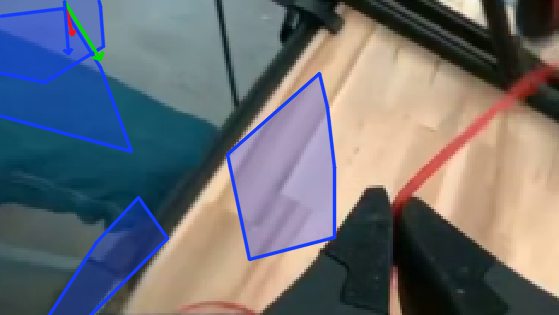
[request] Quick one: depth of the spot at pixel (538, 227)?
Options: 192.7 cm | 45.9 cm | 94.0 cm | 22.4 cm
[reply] 45.9 cm
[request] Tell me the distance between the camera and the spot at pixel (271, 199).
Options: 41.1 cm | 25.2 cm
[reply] 41.1 cm
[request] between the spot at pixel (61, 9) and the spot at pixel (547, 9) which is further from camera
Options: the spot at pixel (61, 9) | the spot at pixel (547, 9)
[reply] the spot at pixel (61, 9)
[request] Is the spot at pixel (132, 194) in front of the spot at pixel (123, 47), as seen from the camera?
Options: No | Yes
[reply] Yes
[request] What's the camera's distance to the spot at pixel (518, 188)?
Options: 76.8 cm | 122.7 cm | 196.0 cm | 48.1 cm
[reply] 48.1 cm
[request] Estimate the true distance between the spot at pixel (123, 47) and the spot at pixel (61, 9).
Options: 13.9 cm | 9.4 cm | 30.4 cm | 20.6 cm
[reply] 20.6 cm
